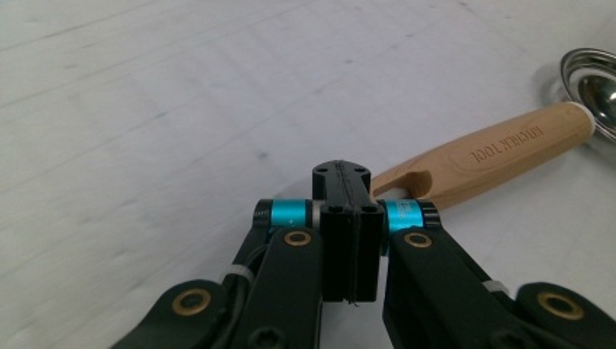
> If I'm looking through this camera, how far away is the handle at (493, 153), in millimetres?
approx. 123mm
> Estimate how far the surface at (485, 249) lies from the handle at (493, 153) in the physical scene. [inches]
approx. 1.5in
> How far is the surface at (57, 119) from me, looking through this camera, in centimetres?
approx. 10.8cm
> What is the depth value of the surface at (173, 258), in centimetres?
approx. 9.5cm
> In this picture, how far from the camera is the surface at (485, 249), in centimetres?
approx. 11.9cm
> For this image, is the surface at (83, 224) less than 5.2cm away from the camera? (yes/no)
no
